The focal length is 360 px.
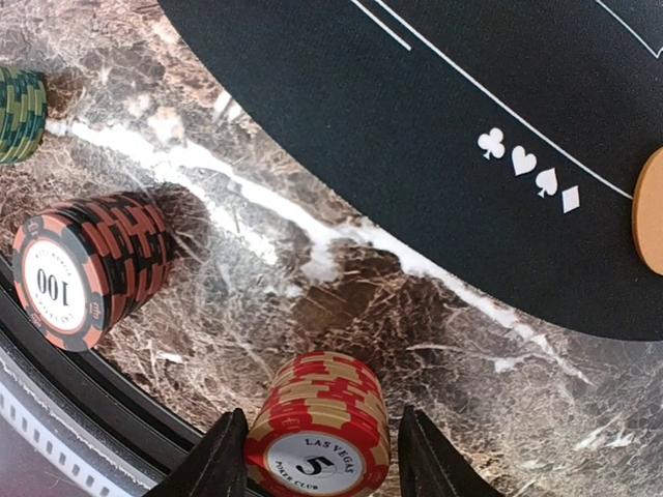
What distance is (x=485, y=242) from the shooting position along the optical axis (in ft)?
0.323

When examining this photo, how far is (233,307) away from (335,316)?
33mm

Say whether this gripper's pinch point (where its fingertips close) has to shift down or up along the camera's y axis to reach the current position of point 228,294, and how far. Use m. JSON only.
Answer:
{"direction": "up", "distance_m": 0.037}

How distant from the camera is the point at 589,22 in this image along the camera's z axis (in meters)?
0.076

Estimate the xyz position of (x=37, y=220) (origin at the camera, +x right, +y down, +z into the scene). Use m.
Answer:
(-0.074, -0.008, 0.072)

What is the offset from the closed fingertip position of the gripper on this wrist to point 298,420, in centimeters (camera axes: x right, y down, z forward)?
(-0.6, -1.0, -1.5)

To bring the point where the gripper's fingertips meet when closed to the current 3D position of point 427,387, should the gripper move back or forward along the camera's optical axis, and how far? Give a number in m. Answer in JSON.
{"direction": "forward", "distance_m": 0.021}

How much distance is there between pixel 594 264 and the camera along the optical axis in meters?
0.096

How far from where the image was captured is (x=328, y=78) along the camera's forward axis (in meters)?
0.091

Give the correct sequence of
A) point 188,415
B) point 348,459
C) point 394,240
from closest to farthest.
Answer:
point 348,459, point 394,240, point 188,415

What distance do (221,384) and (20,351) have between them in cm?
12.3

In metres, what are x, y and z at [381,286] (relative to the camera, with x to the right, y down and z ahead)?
(0.018, 0.011, 0.107)

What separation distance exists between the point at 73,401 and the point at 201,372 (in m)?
0.089

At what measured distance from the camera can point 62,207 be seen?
0.076m

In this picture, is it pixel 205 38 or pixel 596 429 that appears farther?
pixel 596 429

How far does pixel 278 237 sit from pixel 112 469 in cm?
16.4

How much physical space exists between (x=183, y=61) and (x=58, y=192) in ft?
0.230

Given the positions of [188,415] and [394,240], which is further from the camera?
[188,415]

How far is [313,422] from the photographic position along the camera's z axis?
78 mm

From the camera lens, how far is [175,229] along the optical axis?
4.26 inches

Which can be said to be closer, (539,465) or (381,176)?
(381,176)

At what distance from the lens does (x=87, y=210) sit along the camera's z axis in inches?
3.08

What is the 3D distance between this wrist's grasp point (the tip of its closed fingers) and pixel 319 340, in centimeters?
3.0

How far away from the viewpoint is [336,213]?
0.336ft

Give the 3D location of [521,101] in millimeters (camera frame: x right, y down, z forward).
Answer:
(58, -43, 87)

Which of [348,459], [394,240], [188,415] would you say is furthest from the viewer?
[188,415]

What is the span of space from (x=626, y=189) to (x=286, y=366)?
13.1 cm
